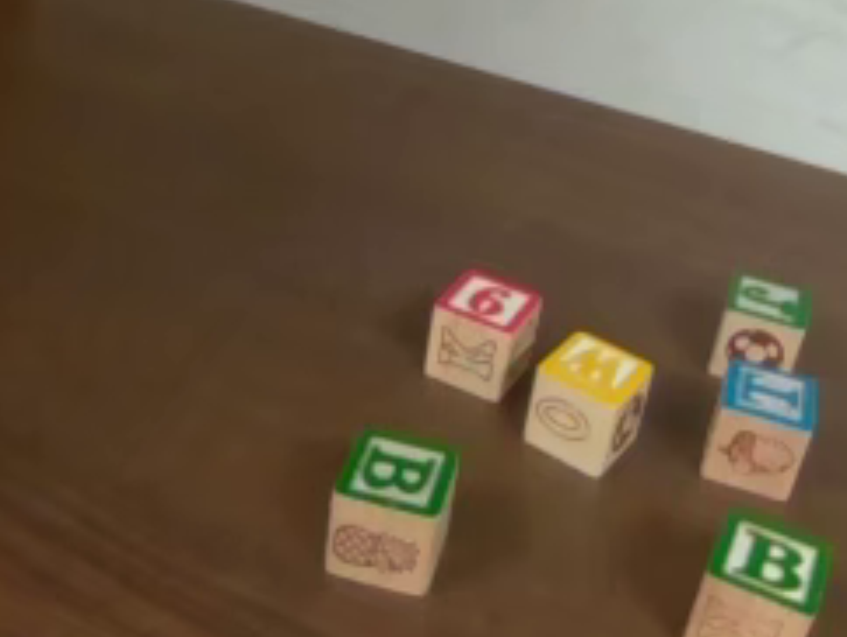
I'm about to grab the wooden cube near x=390, y=491. How wide is it?
roughly 1.2 inches
